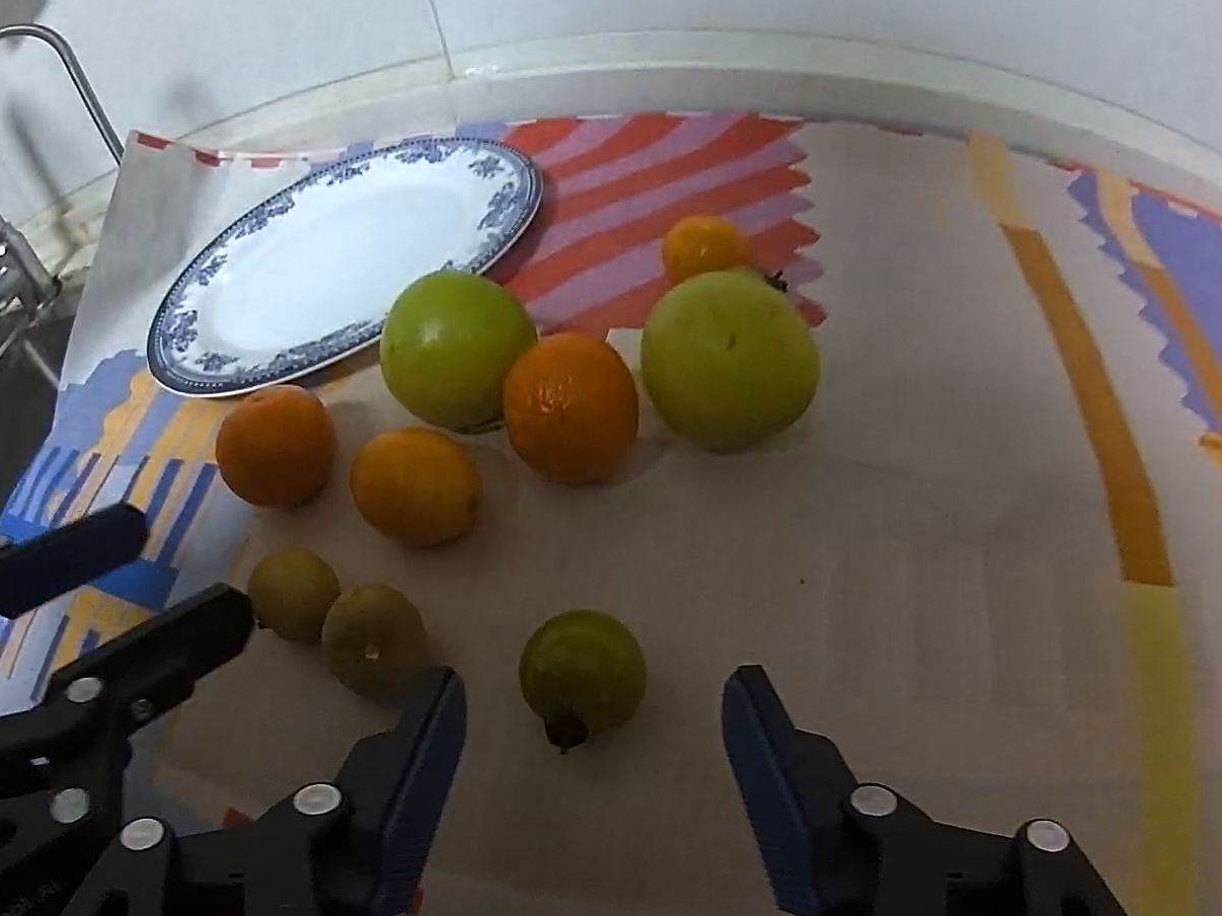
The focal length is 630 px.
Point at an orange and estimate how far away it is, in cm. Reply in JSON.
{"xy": [570, 402], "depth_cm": 15.9}
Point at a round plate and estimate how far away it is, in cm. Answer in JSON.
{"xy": [294, 288], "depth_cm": 27.2}
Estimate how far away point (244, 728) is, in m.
0.152
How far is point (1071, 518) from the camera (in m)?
0.151
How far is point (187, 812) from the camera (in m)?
0.138
